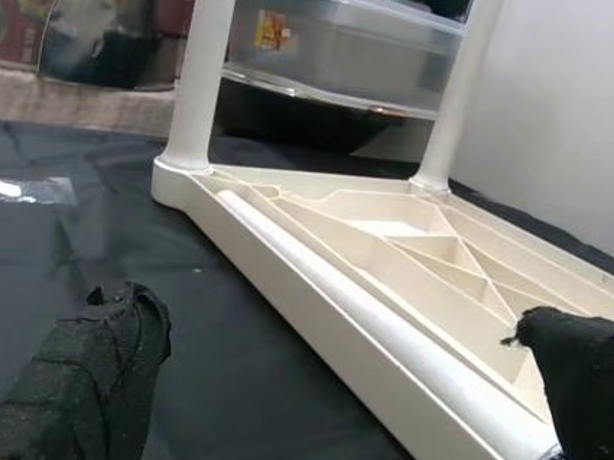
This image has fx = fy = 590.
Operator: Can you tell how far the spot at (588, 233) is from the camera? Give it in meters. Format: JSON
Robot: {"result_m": 0.813}
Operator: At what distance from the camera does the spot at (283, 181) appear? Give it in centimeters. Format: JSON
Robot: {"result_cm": 61.2}
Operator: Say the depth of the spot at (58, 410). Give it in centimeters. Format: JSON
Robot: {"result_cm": 6.3}
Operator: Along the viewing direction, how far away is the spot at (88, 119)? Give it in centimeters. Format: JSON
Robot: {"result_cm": 103.5}
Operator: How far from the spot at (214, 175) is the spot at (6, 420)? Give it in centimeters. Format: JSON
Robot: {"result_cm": 50.1}
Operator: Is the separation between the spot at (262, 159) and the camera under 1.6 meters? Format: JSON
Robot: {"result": true}
